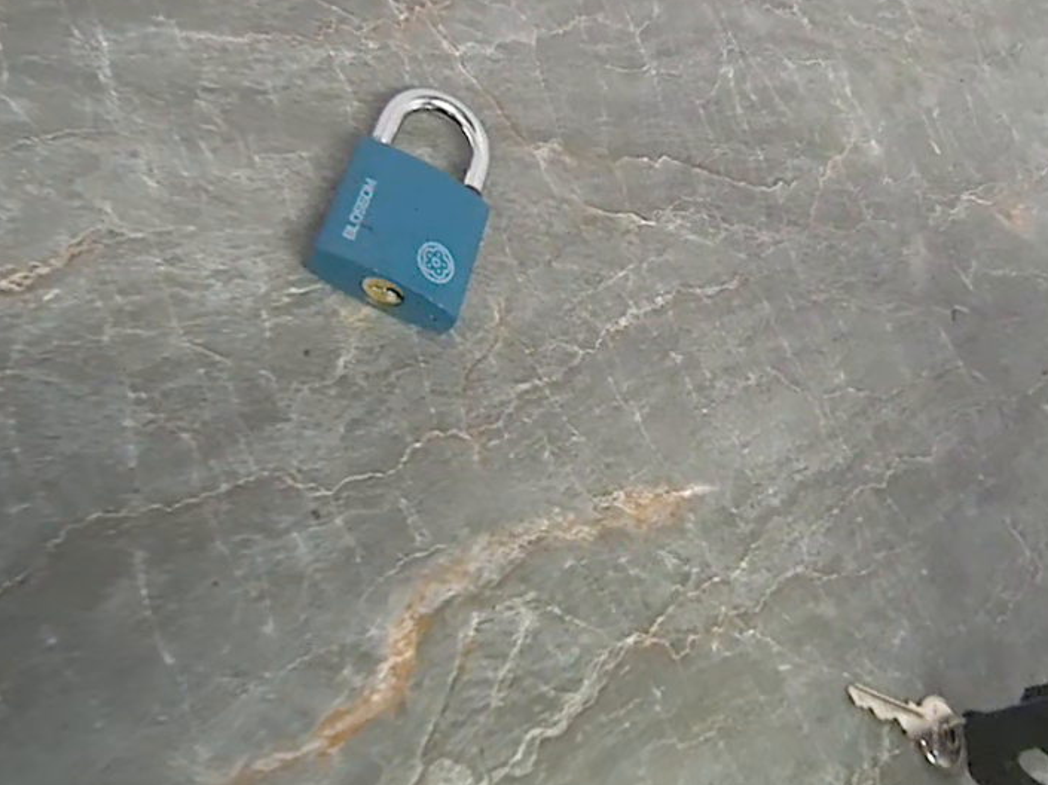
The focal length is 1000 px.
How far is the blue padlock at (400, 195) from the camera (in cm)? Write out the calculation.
Actual span: about 3.6 cm
Opposite edges: (348, 171), (482, 234)
Span in the image = sqrt((482 - 348)^2 + (234 - 171)^2) = 148 px
Depth = focal length * actual span / span in the image = 1000 * 3.6 / 148 = 24.3 cm
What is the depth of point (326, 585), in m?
0.216
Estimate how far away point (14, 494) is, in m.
0.192
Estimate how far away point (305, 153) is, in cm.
25.4
